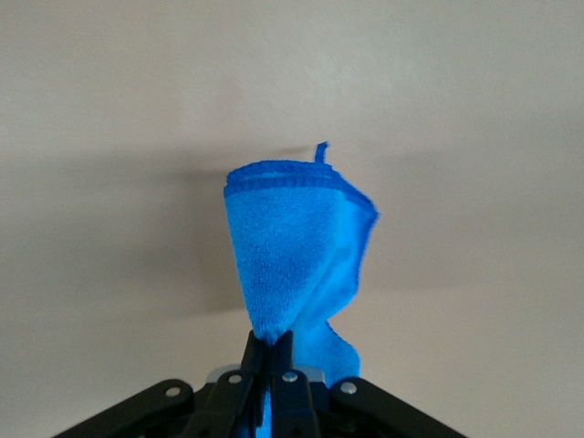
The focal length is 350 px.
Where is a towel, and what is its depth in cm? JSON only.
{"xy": [301, 224], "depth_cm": 15.4}
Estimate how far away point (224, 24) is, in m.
0.305
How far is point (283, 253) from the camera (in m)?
0.152
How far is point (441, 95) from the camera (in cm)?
33.5
